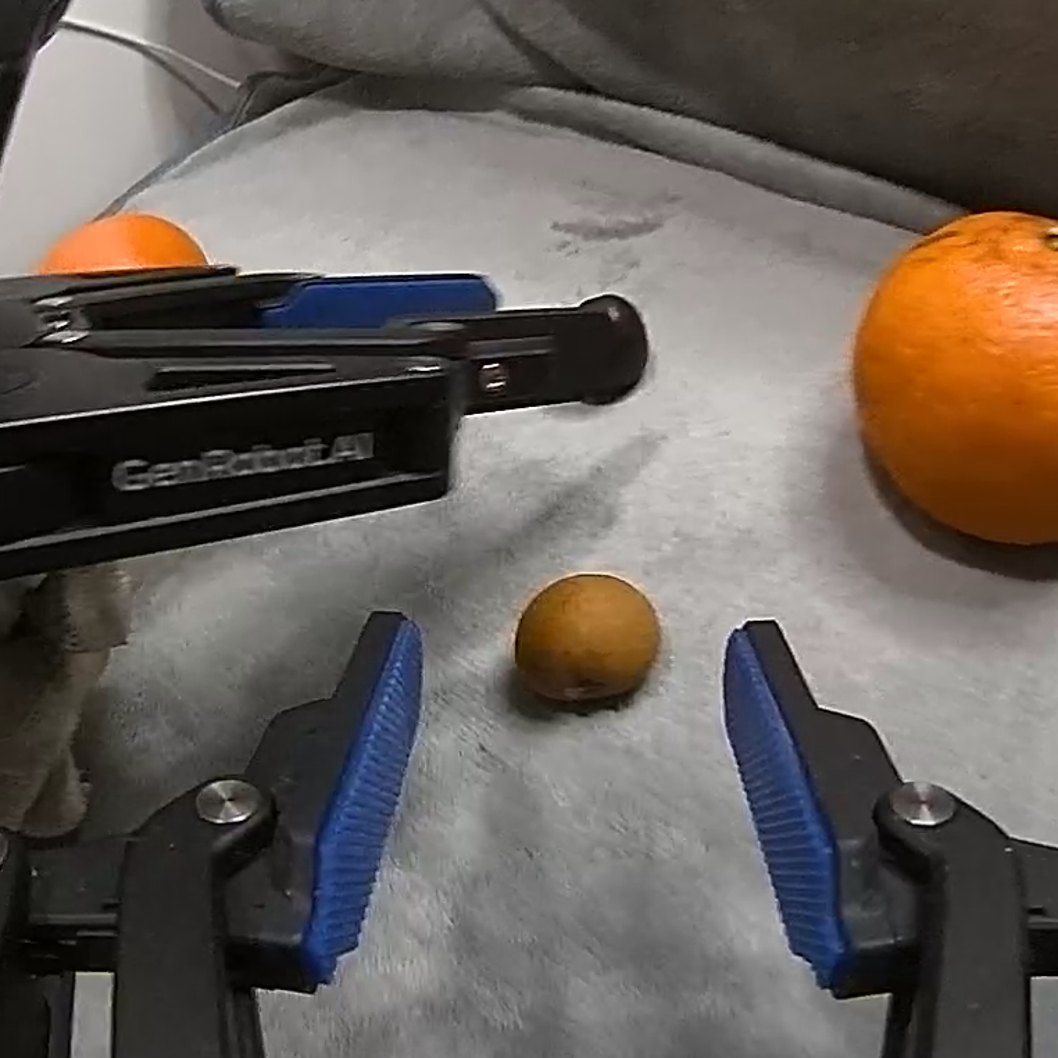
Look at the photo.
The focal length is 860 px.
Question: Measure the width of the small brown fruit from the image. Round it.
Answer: Just about 3 cm.

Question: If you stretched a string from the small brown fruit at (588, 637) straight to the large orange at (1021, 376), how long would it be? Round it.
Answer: roughly 9 cm

